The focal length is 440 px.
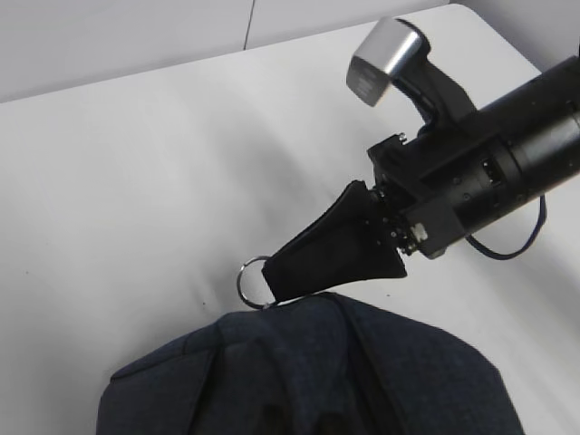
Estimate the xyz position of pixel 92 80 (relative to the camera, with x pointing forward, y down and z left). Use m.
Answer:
(0.445, -0.121, 0.195)

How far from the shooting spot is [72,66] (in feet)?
1.376

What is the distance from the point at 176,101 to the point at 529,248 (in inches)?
15.55

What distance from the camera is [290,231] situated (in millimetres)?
416

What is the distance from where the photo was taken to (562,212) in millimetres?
492

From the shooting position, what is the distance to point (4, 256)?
348 mm

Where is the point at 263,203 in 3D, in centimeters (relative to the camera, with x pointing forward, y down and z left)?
(42.7, 0.1, 2.6)

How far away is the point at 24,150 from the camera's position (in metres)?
0.399

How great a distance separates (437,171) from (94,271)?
27.8 cm

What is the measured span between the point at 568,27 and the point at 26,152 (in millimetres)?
661

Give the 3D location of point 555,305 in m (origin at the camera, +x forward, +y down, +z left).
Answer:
(0.427, 0.098, -0.251)

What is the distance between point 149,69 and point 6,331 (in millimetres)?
286

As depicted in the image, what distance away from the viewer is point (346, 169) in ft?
1.557

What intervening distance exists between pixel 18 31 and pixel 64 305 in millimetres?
223

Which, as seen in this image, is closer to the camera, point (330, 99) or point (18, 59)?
point (18, 59)

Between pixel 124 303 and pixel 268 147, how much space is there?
210 mm

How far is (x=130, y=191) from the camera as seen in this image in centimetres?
40.2

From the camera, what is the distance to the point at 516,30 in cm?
65.9

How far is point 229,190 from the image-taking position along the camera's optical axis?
1.397 feet
